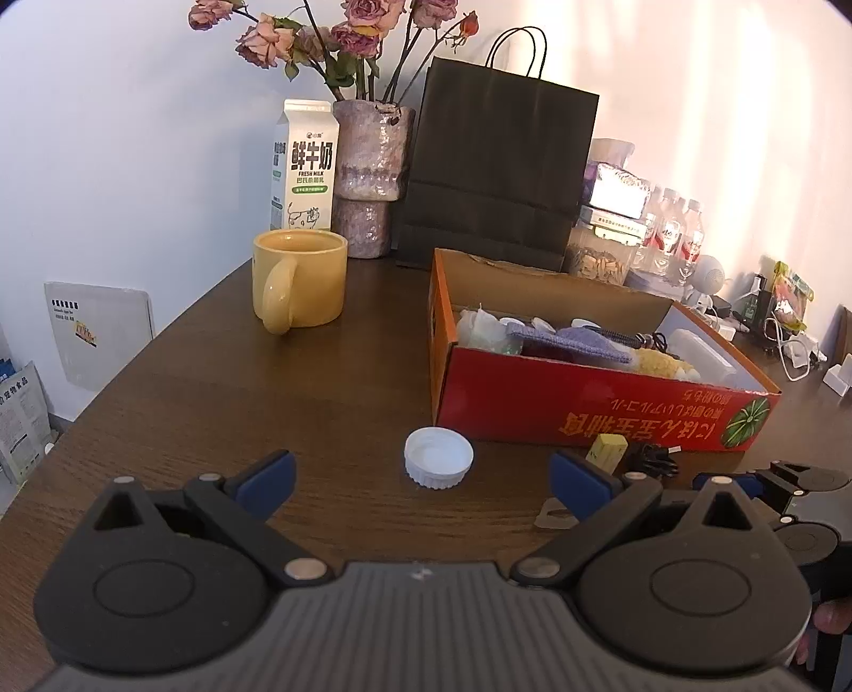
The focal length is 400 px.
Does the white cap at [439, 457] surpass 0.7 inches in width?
yep
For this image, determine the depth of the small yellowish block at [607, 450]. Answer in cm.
23.8 centimetres
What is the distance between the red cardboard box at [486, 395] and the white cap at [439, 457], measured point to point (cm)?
5.0 centimetres
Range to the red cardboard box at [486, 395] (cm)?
24.8 centimetres
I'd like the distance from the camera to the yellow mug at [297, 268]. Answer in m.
0.337 metres
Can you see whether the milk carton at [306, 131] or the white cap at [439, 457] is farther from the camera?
the milk carton
